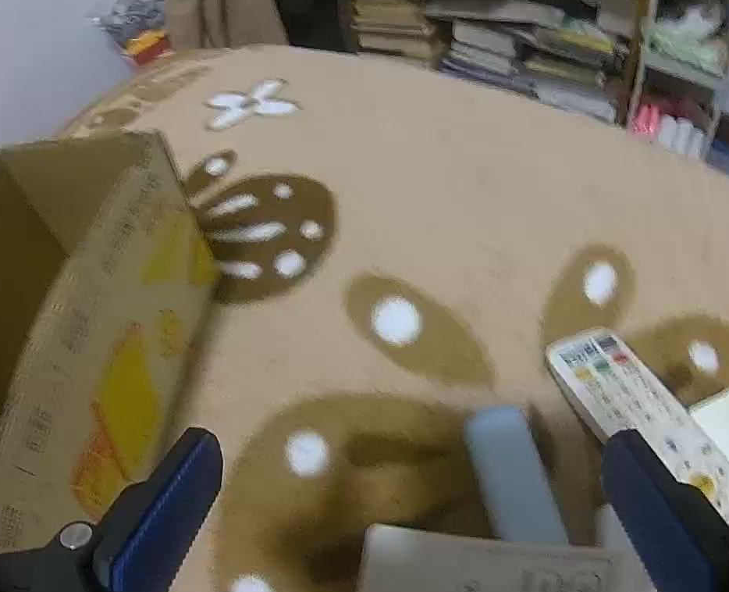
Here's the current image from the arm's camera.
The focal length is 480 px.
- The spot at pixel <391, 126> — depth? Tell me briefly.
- Depth: 371 mm.
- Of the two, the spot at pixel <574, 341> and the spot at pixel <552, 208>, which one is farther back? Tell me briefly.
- The spot at pixel <552, 208> is deeper.
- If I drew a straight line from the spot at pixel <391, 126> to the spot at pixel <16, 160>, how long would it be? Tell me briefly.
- Estimated: 280 mm.
